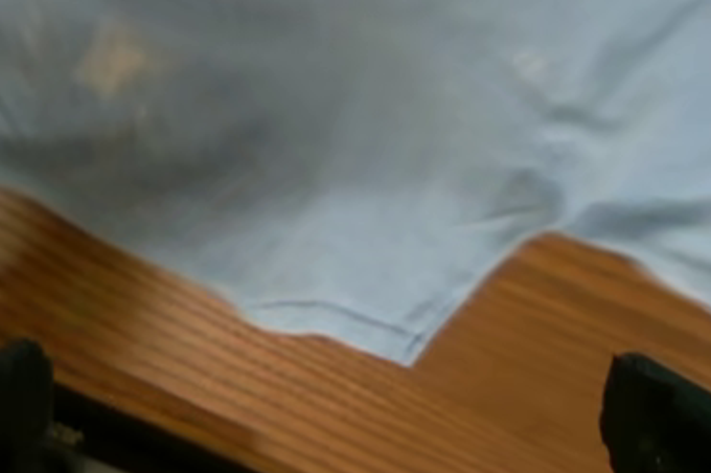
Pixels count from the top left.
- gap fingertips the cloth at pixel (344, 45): 12.0 centimetres
